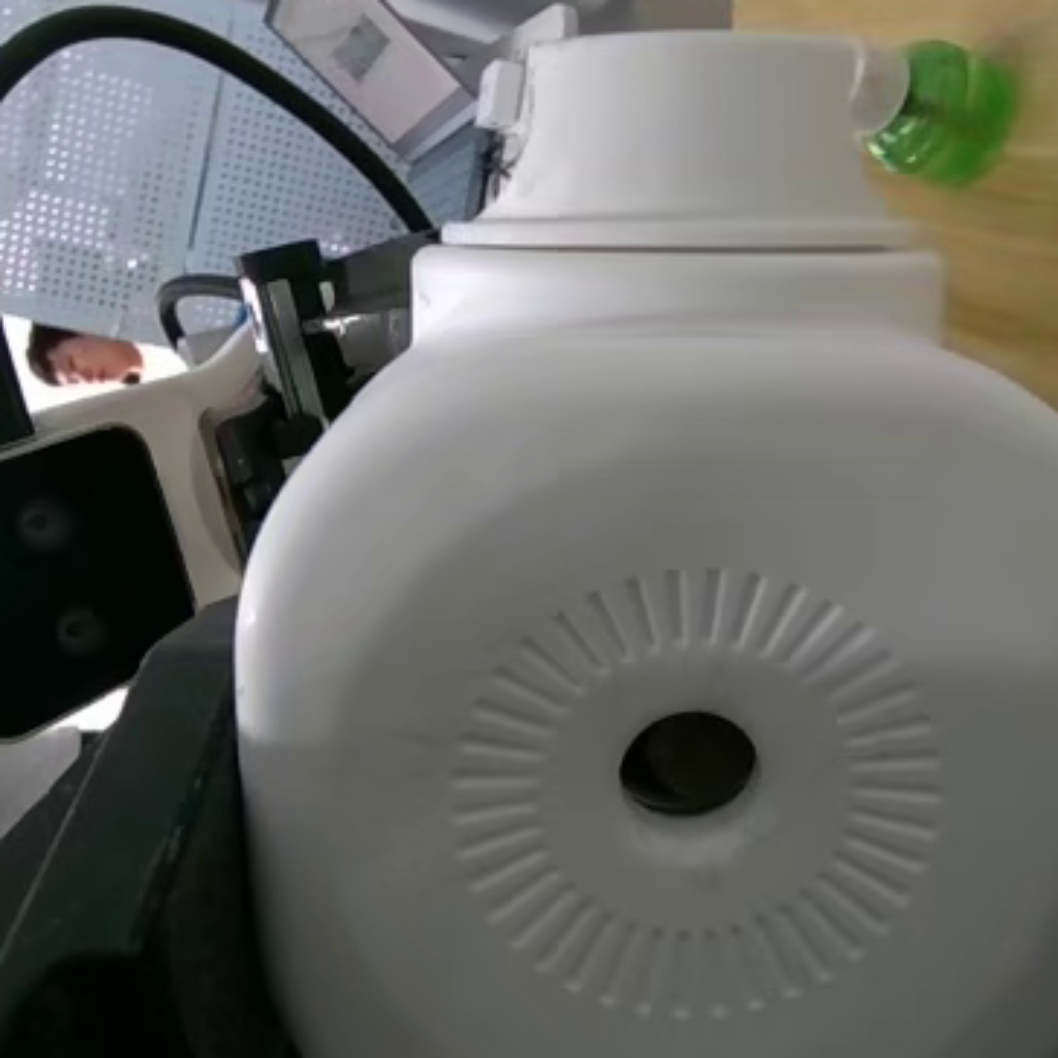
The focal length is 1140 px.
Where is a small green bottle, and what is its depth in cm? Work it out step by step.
Location: (949, 129)
Opposite edges: (922, 176), (972, 52)
Size in pixels = √((972 - 922)² + (176 - 52)²) = 134 px
True size ≈ 4.1 cm
Distance from the camera = focal length · true size / size in pixels = 1140 · 4.1 / 134 = 34.9 cm
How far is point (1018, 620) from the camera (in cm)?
6.7
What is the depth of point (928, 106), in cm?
36.0
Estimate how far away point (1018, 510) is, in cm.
6.7
